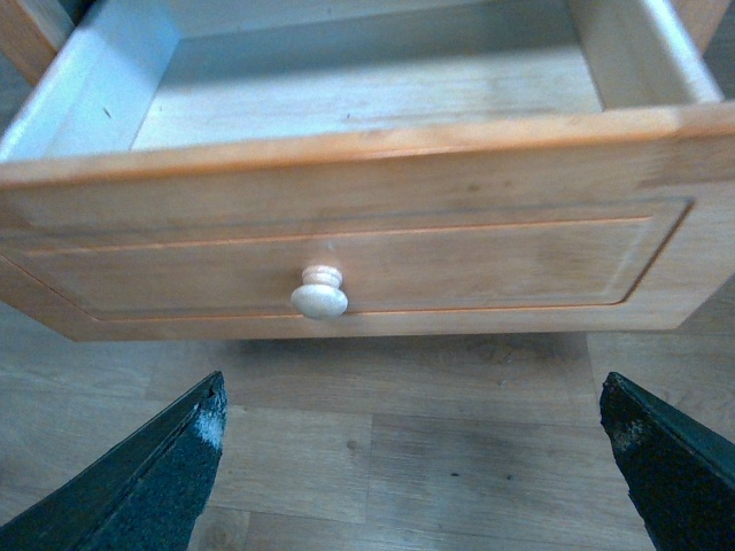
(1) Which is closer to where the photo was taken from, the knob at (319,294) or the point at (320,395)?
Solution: knob at (319,294)
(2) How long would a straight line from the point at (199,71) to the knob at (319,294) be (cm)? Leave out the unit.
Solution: 27.5
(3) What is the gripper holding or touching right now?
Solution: The gripper isn't holding or touching anything.
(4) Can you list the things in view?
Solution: An open, empty wooden drawer with a round knob, a wooden floor and two dark gripper fingers are in view.
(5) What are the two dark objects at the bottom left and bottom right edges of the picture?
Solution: The gripper's fingers
